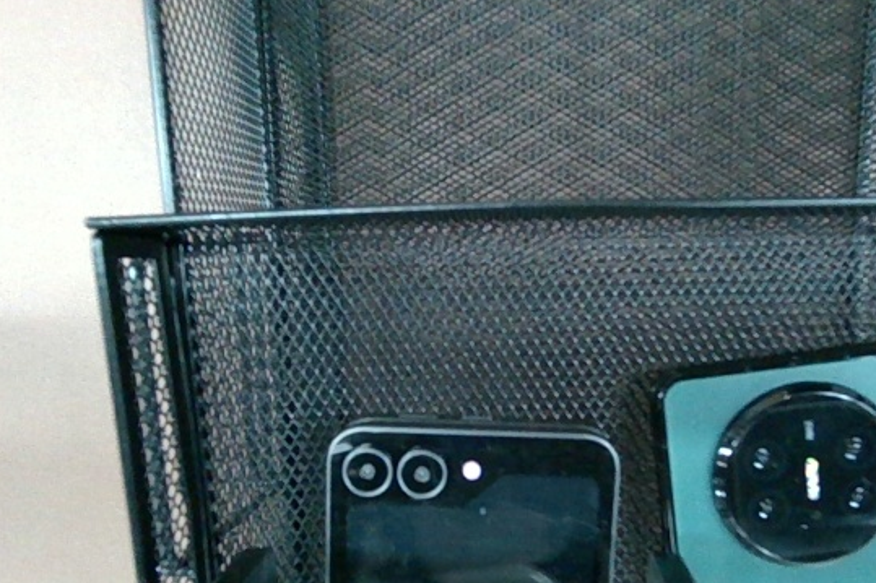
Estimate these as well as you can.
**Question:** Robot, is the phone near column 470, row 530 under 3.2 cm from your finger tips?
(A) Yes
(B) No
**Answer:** A

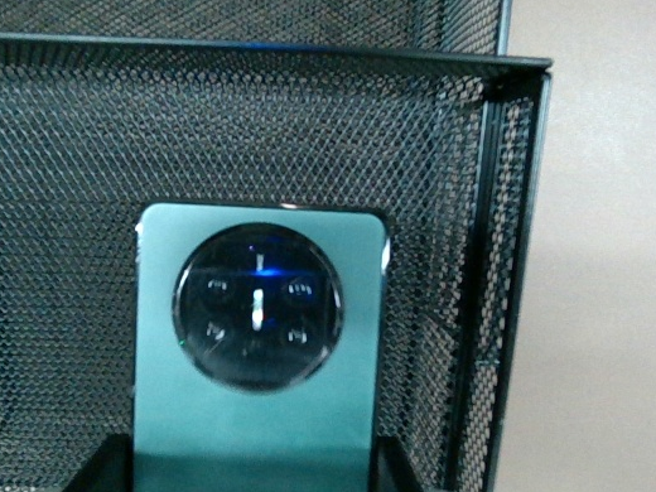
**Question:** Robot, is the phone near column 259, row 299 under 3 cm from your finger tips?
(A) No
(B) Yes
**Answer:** A

